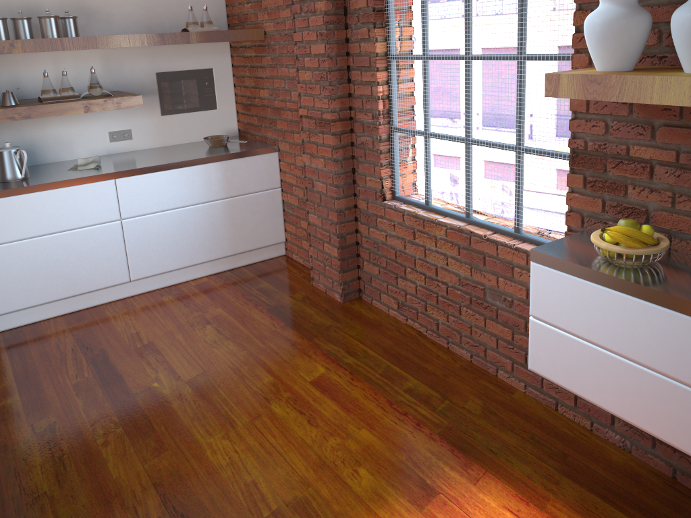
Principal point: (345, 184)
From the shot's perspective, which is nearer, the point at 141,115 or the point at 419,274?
the point at 419,274

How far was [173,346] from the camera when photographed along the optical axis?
332cm

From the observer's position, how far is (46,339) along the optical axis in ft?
11.4

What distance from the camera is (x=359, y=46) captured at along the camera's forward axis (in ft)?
10.9

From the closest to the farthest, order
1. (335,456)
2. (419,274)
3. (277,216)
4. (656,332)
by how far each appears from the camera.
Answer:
(656,332) → (335,456) → (419,274) → (277,216)

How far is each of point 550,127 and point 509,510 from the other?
4.83 m

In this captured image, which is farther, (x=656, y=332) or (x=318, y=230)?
(x=318, y=230)

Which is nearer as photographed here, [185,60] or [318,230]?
[318,230]

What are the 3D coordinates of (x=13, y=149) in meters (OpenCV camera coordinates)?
(-2.05, -0.22, 3.66)

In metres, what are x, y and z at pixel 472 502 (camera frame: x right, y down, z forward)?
(0.45, 1.13, 2.11)

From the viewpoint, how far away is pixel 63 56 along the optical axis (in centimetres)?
416

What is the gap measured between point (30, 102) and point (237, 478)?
2752mm

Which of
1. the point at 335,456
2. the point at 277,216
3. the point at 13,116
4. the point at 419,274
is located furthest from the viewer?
the point at 277,216

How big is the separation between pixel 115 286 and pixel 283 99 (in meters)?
1.71

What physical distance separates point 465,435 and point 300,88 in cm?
219

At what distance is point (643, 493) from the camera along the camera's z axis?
2105mm

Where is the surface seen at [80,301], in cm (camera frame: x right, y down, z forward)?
(-171, 76, 383)

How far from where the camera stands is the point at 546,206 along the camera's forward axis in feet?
21.4

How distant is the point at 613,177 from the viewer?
7.10ft

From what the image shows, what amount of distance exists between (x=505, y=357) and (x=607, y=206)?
98 centimetres

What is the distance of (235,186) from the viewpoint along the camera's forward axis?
4271 mm

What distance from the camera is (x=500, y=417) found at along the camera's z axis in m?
2.56

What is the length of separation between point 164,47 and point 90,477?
3.12 m
